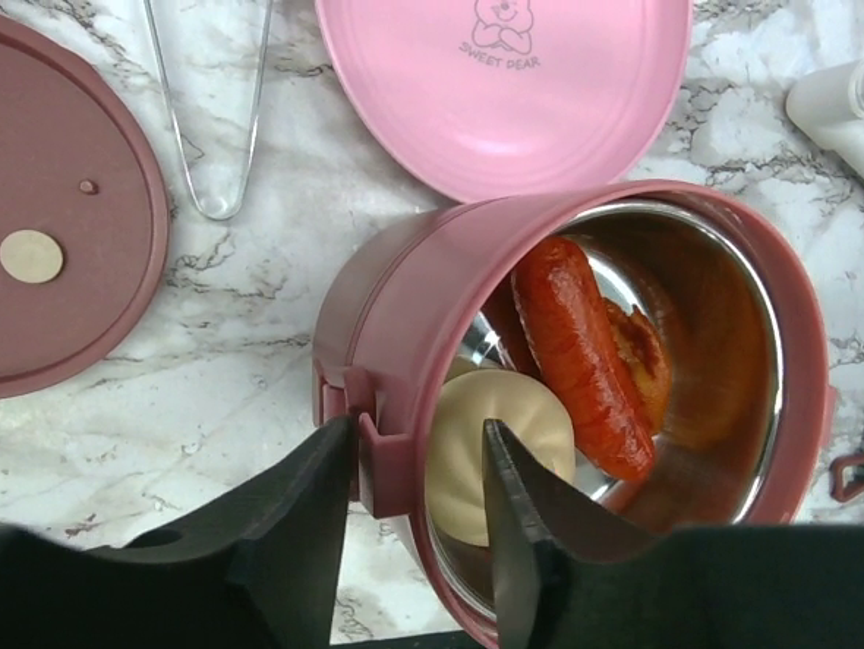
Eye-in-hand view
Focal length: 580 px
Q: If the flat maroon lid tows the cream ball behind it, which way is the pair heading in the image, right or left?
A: Left.
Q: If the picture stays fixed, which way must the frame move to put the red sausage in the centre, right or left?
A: Right.
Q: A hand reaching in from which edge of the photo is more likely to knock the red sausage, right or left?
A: Right.
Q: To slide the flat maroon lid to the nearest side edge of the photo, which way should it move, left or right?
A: Left.
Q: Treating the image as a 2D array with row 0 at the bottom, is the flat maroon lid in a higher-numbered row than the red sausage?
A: Yes.
